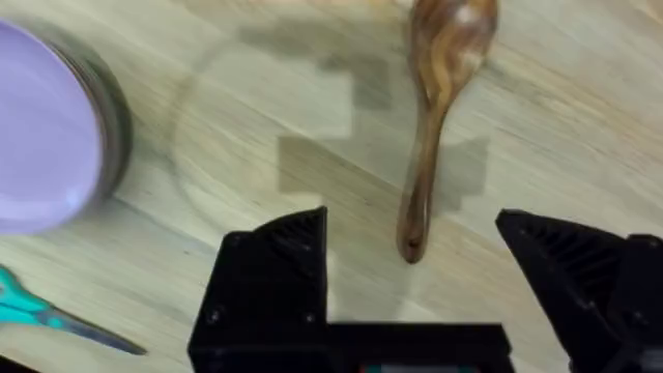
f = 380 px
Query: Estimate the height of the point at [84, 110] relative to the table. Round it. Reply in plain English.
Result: It's 4 centimetres up.
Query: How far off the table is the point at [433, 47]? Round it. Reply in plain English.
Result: It's 2 centimetres up.
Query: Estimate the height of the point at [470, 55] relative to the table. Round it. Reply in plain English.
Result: Its height is 2 centimetres.
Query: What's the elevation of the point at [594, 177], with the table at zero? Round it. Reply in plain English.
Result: It's 0 centimetres up.
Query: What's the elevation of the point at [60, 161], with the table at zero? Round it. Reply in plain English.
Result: Its height is 3 centimetres.
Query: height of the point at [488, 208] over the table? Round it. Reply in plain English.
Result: Its height is 0 centimetres.
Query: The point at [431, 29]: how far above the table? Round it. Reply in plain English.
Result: Its height is 2 centimetres.
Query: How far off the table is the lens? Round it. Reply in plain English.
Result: It's 34 centimetres up.
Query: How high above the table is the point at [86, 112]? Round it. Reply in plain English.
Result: It's 4 centimetres up.
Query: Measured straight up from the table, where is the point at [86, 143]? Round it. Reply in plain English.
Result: Its height is 4 centimetres.
